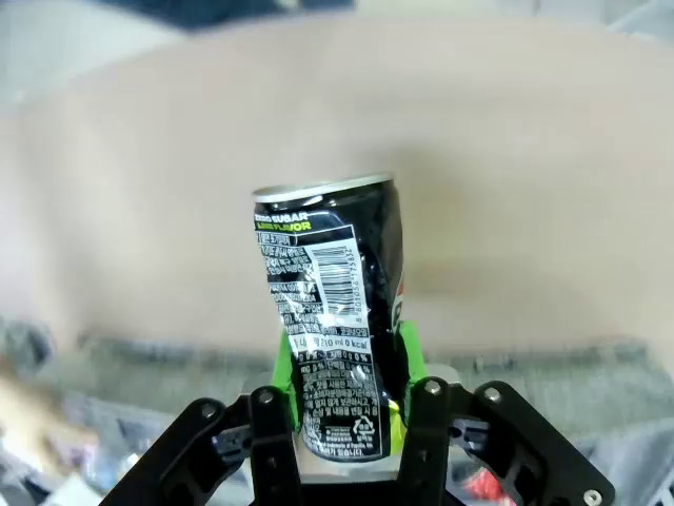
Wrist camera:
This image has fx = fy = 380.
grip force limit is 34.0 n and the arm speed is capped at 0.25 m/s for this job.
Query: Can you measure pixel 459,315 to the dark can near 331,315?
Result: 7.4in
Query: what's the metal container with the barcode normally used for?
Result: it's normally used to hold a drink.
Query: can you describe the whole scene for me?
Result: a black gripper with green fingertips is in the foreground, with a dented, mostly black item held between its fingers. behind it is a blurry, plain beige surface. along the bottom there are blurry grayish areas with some mixed clutter, and part of what looks like a hand at the left.
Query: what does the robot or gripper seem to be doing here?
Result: gripping a crushed drink can
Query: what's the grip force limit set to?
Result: the grip force limit is 34.0 n.
